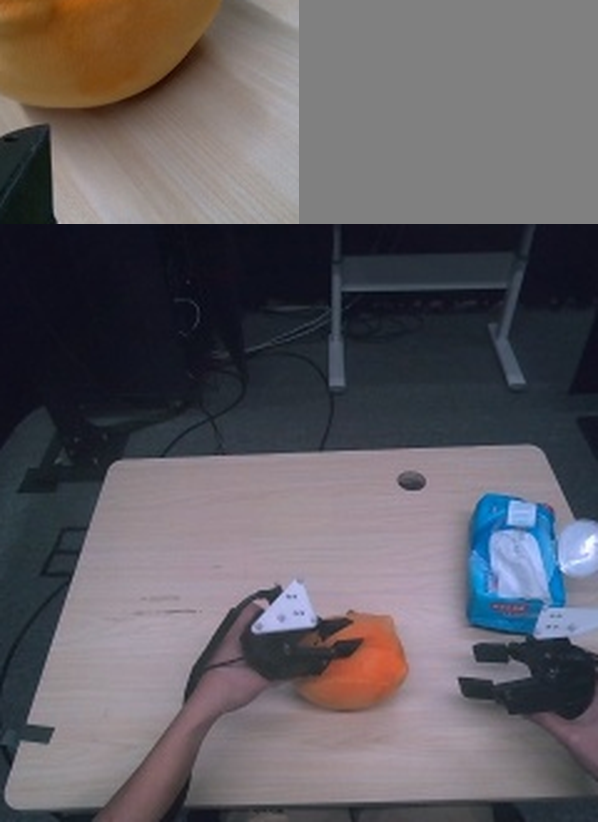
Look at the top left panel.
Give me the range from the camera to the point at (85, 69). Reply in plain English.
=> 17.2 centimeters from the camera.
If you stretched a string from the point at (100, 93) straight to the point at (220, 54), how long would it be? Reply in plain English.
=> My estimate is 6.8 centimeters.
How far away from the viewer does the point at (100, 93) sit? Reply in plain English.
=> Estimated at 18.6 centimeters.
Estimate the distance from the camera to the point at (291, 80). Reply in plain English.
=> Looks like 20.1 centimeters.
